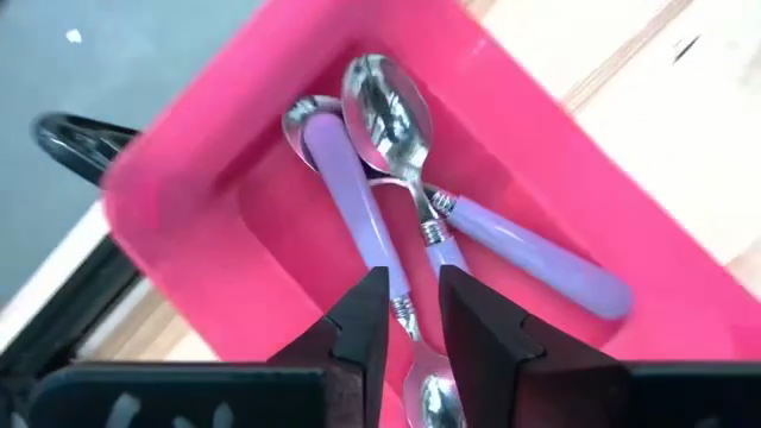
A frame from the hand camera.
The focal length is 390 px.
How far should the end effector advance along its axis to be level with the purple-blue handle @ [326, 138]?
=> Around 63 mm.
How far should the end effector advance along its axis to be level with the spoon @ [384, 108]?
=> Around 55 mm.
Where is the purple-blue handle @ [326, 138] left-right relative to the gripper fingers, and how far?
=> 34 mm left.
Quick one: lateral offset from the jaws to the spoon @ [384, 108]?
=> 10 mm left.
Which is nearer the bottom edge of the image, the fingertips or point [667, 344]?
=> Point [667, 344].
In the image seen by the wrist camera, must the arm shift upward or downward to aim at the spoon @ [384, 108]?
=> Up.
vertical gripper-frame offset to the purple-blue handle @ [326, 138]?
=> 32 mm up.
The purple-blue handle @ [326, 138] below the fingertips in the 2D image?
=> No.
